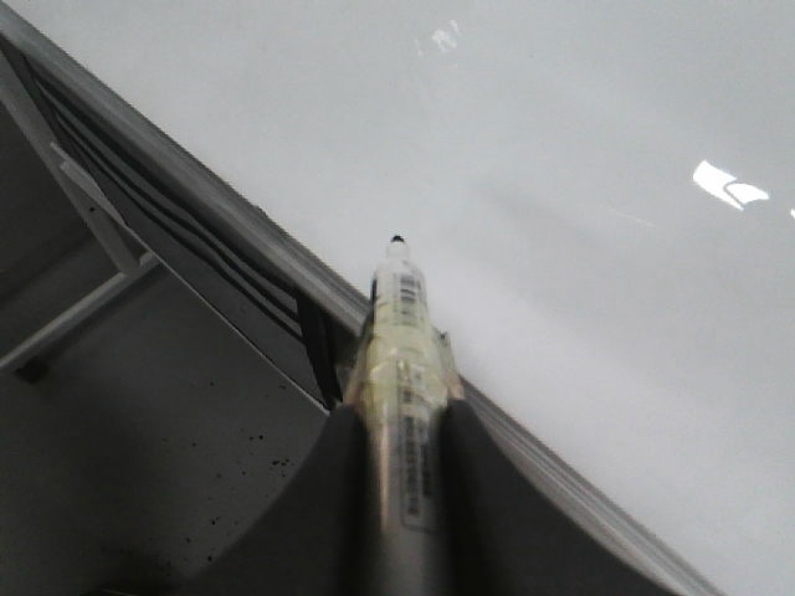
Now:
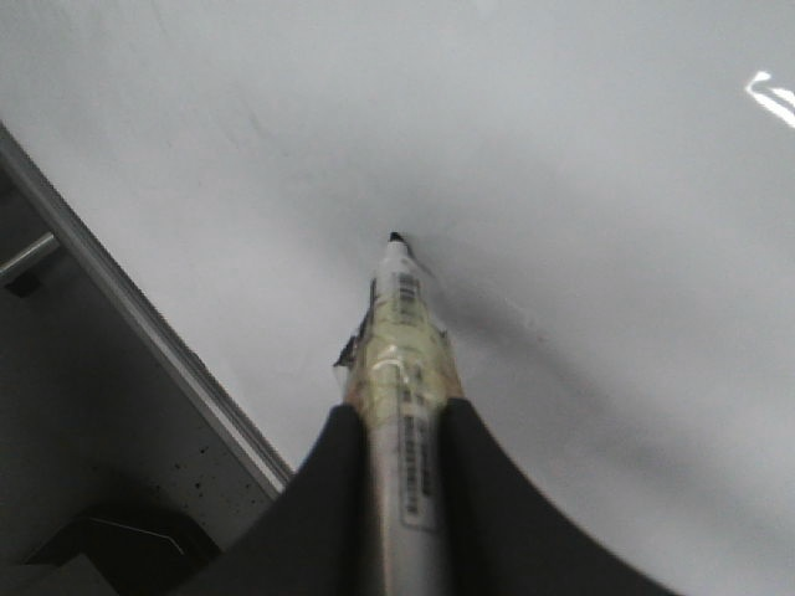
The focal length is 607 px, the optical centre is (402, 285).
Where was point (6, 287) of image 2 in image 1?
[16, 373]
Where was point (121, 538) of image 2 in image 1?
out of view
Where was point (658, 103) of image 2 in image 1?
out of view
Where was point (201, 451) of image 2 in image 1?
[212, 522]
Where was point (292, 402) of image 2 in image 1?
[346, 214]
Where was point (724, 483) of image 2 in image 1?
[673, 110]
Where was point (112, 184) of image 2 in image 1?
[194, 80]
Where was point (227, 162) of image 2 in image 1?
[293, 20]
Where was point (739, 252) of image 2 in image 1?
out of view
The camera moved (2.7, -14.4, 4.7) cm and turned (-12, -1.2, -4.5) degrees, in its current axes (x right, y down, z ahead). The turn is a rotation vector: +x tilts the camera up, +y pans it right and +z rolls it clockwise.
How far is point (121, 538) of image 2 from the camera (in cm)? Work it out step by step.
Same point in image 1: out of view, so can't triangulate
Depth by eye ≈ 95.4 cm
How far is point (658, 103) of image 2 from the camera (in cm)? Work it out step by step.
Same point in image 1: out of view, so can't triangulate
Depth by eye ≈ 12.8 cm
